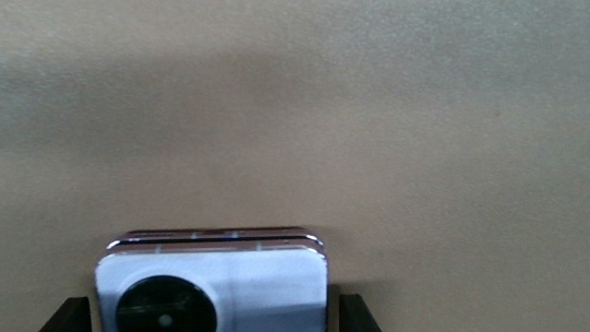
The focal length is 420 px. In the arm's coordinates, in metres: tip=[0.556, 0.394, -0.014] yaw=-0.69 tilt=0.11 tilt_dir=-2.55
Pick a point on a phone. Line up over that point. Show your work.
Phone: at (211, 317)
Where the gripper would land: (215, 303)
Error right in the picture: about 0.001 m
Error up in the picture: about 0.014 m (as if seen from straight overhead; perspective puts the point's pixel below the landing spot)
Picture right, in the arm's axes = (cos(yaw), sin(yaw)) = (cos(-0.69), sin(-0.69)) = (0.771, -0.637)
Picture up, in the arm's axes = (-sin(yaw), cos(yaw)) = (0.637, 0.771)
Move = error right * picture right + error up * picture up = 0.001 * (0.771, -0.637) + 0.014 * (0.637, 0.771) = (0.010, 0.010) m
New position = tip + move = (0.556, 0.394) + (0.010, 0.010) = (0.566, 0.404) m
Length of the move = sqrt(0.010^2 + 0.010^2) = 0.014 m
Lined up before moving (within 0.02 m)? 0.014 < 0.02, so yes
